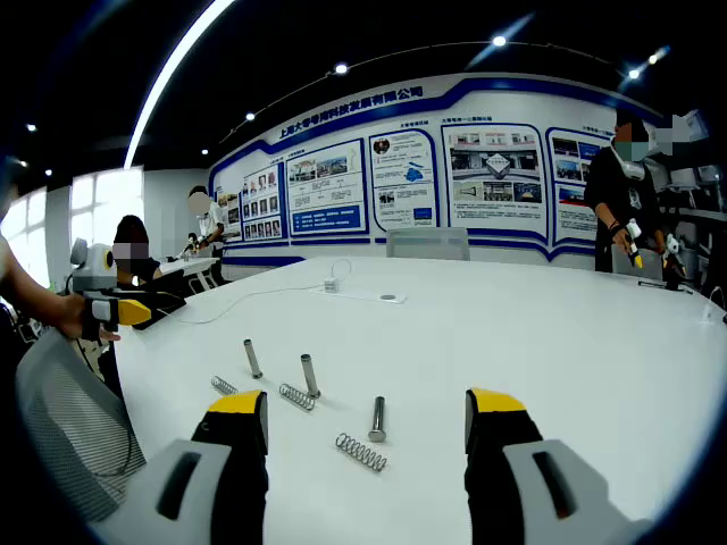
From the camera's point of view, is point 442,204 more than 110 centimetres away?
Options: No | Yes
Yes
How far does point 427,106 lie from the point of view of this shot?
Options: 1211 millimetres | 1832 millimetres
1832 millimetres
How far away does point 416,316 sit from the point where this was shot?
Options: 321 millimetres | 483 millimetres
483 millimetres
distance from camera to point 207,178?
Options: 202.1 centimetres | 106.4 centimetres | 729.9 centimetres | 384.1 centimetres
384.1 centimetres
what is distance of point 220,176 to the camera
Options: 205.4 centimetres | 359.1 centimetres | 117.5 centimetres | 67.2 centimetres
359.1 centimetres
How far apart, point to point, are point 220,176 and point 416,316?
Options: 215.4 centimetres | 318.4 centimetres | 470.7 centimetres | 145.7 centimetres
470.7 centimetres
